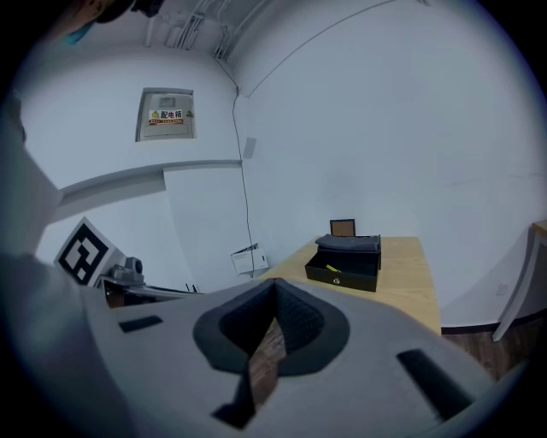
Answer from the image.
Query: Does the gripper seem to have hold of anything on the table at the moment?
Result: No, nothing on the table
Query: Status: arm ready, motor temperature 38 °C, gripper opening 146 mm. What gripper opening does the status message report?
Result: 146 mm
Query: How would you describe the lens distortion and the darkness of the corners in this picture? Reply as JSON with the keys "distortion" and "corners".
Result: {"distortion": "strong fisheye", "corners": "dark"}
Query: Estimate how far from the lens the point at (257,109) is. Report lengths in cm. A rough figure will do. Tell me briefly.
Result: It's roughly 94 cm from the lens.
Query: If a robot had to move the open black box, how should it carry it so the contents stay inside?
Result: Keep it level and upright
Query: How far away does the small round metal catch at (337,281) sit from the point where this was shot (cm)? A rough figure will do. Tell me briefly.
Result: Looks like 35 cm.
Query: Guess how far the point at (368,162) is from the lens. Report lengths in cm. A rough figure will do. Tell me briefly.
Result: The depth is 54 cm.
